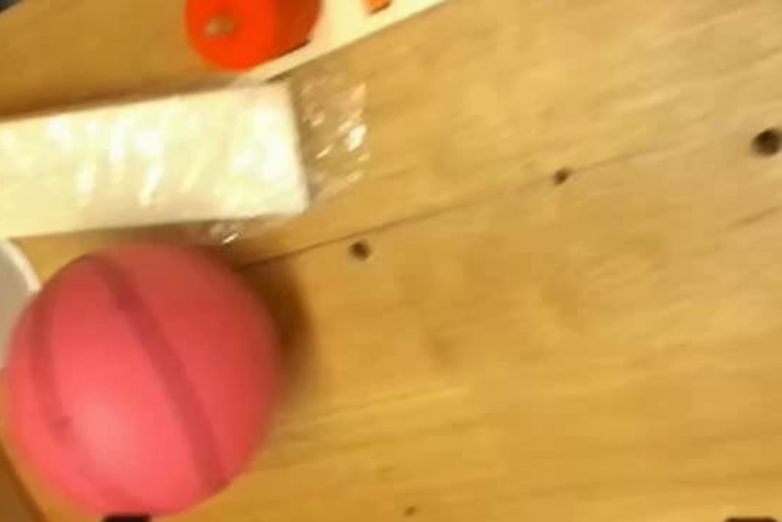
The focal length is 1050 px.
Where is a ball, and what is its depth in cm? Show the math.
Pixel: (141, 367)
Opposite edges: (6, 380), (278, 380)
Size in pixels = 278 - 6 = 272 px
Actual size: about 11.6 cm
Depth = focal length * actual size / size in pixels = 1050 * 11.6 / 272 = 44.8 cm
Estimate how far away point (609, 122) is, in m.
0.379
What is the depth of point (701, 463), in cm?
43.3
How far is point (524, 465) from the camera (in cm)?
47.0
